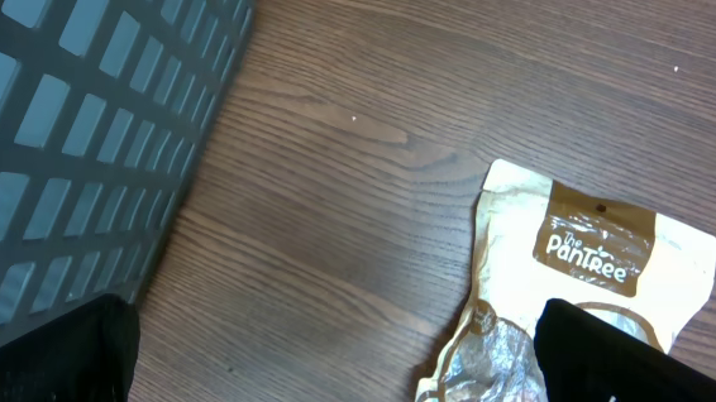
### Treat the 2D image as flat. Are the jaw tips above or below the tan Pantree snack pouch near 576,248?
below

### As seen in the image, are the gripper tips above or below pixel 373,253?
below

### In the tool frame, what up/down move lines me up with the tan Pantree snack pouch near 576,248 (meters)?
0.092 m down

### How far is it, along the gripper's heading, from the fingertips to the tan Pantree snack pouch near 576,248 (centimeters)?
15.4 cm

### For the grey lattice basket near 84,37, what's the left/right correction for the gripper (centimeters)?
8.9 cm to the left

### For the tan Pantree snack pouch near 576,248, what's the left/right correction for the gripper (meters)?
0.166 m to the right

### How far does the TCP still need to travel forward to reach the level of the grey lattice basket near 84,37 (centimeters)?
8.6 cm

